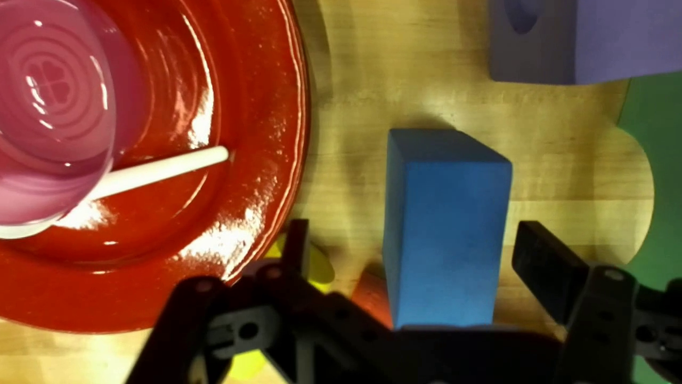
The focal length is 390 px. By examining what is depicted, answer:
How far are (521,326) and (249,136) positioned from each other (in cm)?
19.3

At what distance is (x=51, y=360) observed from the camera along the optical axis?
0.863 ft

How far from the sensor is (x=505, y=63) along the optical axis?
0.569 feet

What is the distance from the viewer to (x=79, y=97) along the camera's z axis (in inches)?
7.85

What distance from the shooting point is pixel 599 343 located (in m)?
0.081

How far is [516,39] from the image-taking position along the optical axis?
16.0 cm

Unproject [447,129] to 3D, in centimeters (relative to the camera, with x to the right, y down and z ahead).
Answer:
(5.4, -3.2, 19.9)

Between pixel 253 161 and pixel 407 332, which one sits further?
pixel 253 161

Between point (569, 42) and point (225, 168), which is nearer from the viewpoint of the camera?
point (569, 42)

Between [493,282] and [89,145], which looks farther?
[89,145]

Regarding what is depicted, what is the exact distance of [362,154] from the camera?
21.0 cm

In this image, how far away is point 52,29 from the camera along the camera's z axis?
0.189m

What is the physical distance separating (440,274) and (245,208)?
0.105 m

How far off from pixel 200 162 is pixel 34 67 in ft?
0.308

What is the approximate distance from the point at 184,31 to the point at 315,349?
0.551 ft

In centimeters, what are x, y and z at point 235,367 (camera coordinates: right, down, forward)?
(-5.6, 9.3, 20.6)

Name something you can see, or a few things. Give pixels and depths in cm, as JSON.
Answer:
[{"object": "purple block", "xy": [597, 42], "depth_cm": 11.9}, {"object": "table", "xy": [354, 70], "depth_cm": 19.7}, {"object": "red plate", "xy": [261, 101], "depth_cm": 18.6}, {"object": "blue block", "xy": [453, 240], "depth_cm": 13.8}]

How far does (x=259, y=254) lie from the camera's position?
0.201 m
